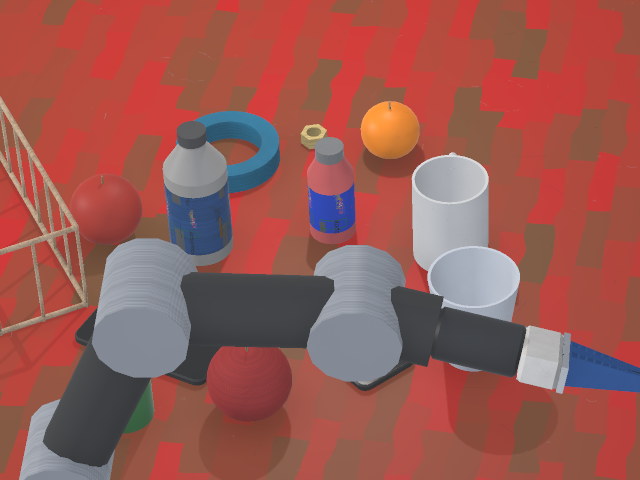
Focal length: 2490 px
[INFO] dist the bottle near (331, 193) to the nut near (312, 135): 0.2 metres
